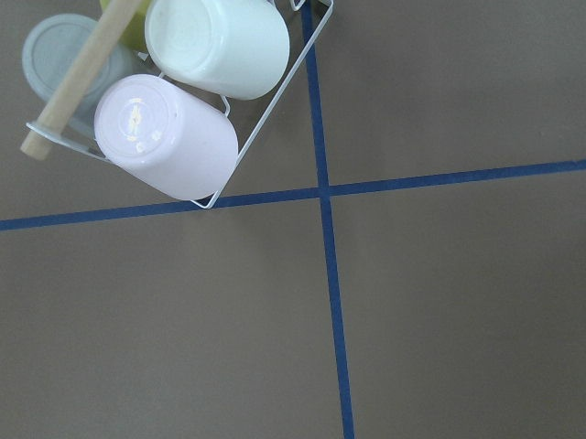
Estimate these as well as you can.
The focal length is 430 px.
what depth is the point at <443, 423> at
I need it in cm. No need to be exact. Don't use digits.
Forty centimetres.
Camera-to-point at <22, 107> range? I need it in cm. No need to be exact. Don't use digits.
Forty-two centimetres.
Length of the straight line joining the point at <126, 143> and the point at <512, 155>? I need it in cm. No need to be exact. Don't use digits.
Thirty-four centimetres.
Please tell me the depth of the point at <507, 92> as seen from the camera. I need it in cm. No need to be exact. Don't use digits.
Forty centimetres.
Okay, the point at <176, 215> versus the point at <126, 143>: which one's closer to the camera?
The point at <126, 143>.
